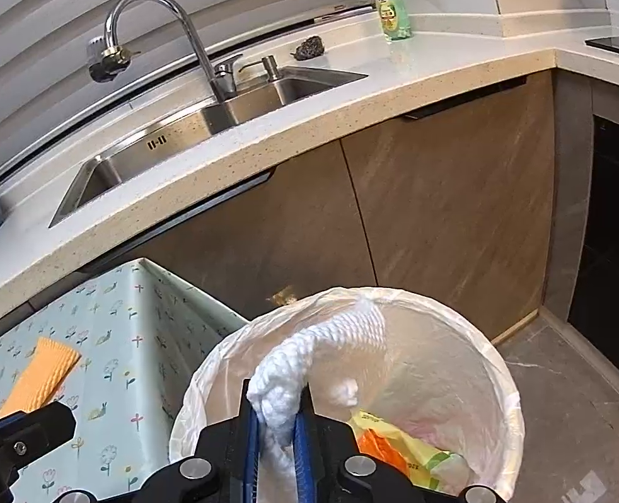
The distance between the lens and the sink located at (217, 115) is 88.1 centimetres.
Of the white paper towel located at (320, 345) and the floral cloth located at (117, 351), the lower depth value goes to the white paper towel.
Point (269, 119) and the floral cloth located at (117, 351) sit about 37.3 centimetres from each other.
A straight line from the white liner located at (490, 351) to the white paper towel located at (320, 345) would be 16.9 centimetres long.
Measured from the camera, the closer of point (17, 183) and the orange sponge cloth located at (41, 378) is the orange sponge cloth located at (41, 378).
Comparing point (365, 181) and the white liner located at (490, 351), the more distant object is point (365, 181).
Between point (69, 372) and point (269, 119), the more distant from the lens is point (269, 119).
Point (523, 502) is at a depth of 65.1 centimetres.
